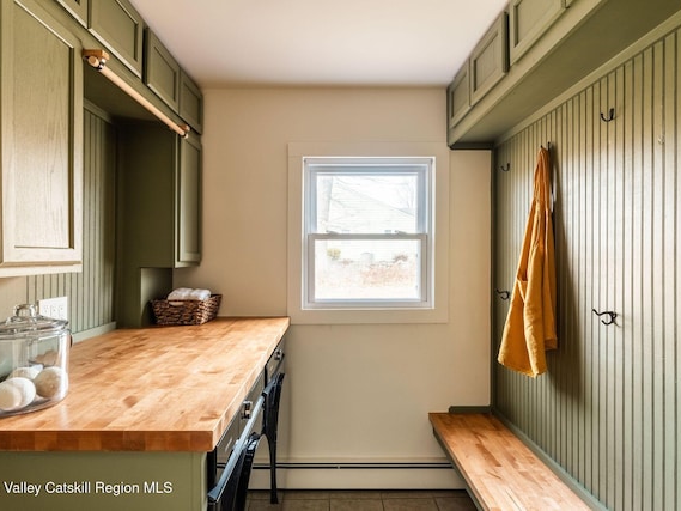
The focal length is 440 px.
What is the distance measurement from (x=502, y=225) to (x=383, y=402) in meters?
1.21

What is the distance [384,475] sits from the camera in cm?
251

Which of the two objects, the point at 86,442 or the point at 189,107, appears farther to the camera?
the point at 189,107

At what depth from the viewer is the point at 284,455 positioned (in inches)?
98.6

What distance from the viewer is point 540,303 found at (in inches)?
71.7

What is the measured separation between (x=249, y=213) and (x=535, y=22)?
1.66m

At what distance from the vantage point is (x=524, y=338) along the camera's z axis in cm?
193

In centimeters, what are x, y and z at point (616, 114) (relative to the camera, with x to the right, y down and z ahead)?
(91, -47, 147)

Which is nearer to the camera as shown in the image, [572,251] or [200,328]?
[572,251]

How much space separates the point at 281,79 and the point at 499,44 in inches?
45.3

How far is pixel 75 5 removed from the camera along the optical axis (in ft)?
4.27

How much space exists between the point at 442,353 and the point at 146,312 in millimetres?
1644

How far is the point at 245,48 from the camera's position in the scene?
2.02 metres

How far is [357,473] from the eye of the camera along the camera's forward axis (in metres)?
2.50

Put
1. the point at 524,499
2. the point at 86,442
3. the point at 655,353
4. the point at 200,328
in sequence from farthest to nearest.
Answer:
the point at 200,328, the point at 524,499, the point at 655,353, the point at 86,442

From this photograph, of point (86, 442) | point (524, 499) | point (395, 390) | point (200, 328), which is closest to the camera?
point (86, 442)

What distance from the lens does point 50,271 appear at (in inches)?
49.0

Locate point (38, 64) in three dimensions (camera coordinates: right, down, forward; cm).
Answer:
(-81, -51, 116)

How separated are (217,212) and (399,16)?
4.59ft

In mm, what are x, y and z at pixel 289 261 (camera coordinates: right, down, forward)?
(-297, 35, 2520)

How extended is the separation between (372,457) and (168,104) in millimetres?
2166

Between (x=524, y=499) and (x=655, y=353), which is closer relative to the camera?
(x=655, y=353)

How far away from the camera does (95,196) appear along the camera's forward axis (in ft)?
6.48
